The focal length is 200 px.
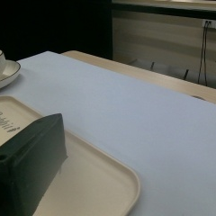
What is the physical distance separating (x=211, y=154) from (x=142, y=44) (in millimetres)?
1561

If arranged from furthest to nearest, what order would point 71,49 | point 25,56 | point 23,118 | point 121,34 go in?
point 121,34, point 71,49, point 25,56, point 23,118

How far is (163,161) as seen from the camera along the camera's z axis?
26.9 centimetres

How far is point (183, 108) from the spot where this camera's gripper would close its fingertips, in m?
0.287

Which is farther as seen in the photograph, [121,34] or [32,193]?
[121,34]

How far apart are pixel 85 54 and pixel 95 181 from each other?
0.582 m

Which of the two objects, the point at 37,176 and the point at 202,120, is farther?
the point at 202,120

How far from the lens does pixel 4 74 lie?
0.526 metres

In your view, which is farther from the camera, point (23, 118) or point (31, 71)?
point (31, 71)

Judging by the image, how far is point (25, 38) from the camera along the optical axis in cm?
102.0

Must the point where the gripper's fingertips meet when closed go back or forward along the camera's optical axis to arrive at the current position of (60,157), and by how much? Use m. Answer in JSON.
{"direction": "back", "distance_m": 0.018}

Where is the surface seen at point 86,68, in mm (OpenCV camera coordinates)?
(-58, -115, 580)

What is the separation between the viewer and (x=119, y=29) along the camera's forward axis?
1.773 m

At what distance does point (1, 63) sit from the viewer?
49.1cm

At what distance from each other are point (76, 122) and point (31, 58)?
414 mm

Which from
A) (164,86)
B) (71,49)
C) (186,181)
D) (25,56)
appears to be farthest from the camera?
(71,49)

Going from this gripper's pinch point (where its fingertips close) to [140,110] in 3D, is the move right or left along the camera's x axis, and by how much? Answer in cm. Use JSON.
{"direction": "right", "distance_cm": 3.8}

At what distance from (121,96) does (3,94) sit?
0.268 meters

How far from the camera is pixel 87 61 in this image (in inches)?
27.14

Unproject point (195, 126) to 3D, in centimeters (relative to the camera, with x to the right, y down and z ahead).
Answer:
(15.3, 3.2, 32.2)

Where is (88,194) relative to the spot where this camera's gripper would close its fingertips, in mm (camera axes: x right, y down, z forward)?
(-49, 96, 131)

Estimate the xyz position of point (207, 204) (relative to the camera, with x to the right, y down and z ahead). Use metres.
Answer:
(0.114, 0.112, 0.209)

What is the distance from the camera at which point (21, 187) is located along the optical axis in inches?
2.62

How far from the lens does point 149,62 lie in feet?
5.679

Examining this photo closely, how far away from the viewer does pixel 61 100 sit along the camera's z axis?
0.437 meters

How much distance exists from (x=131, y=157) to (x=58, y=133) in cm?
21.0

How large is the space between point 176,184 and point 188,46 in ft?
4.681
